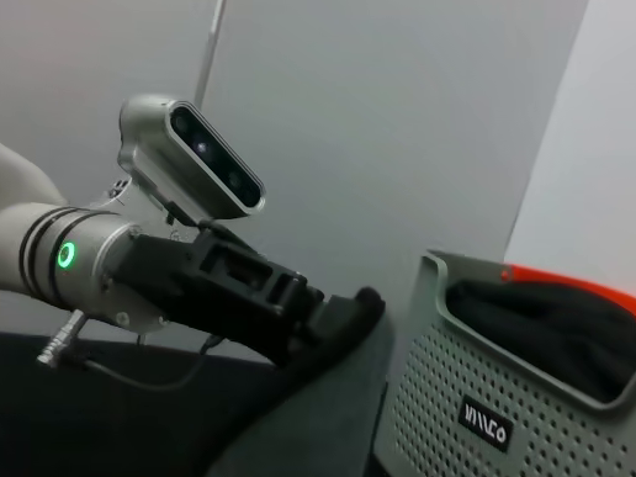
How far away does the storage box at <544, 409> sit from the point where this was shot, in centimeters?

~46.6 centimeters

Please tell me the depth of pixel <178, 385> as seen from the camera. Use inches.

~27.6 inches

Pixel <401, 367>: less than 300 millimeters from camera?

No

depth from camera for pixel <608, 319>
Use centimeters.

~50.0 centimeters

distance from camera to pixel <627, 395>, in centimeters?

~40.9 centimeters

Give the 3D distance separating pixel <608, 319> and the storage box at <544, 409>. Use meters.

~0.083 meters

